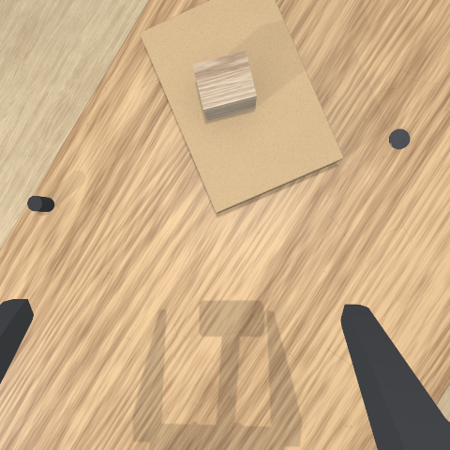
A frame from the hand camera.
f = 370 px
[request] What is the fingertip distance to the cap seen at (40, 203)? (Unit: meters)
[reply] ~0.36 m
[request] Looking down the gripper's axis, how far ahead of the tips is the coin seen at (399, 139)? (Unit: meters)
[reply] ~0.32 m
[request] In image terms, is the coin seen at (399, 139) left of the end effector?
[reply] no
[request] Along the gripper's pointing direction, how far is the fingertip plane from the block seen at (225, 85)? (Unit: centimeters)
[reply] ~29 cm
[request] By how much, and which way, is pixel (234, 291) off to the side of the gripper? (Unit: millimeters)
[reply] 23 mm to the right
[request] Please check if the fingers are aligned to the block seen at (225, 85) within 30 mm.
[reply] yes
